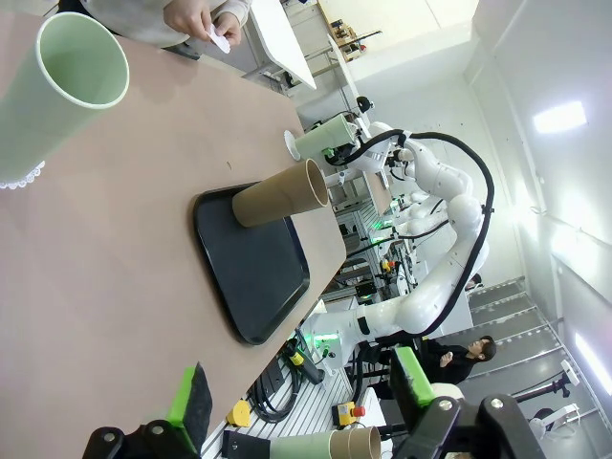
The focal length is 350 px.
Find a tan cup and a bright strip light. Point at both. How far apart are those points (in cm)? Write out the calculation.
Tan cup: at (296, 190), depth: about 54.9 cm
Bright strip light: at (580, 344), depth: about 283.9 cm
Difference across the image: about 339.8 cm
Depth difference = 283.9 - 54.9 = 229.0 cm
Distance = sqrt(difference across the image^2 + depth difference^2) = sqrt(339.8^2 + 229.0^2) = 409.8 cm
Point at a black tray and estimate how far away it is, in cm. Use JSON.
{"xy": [258, 265], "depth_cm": 64.1}
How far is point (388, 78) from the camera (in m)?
4.076
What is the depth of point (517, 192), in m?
3.959
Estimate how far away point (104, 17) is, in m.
0.503
